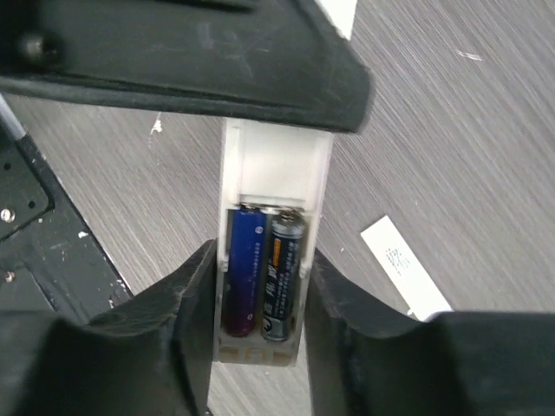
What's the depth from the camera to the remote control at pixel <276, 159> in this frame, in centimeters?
Roughly 10.4 cm from the viewpoint.
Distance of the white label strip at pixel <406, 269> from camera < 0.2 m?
No.
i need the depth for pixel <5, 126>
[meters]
It's about 0.325 m away.
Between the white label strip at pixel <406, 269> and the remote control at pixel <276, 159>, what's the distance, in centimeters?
Estimated: 25.9 cm.
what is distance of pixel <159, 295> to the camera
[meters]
Somewhere near 0.089 m.
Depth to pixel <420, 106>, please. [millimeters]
About 343 mm from the camera.
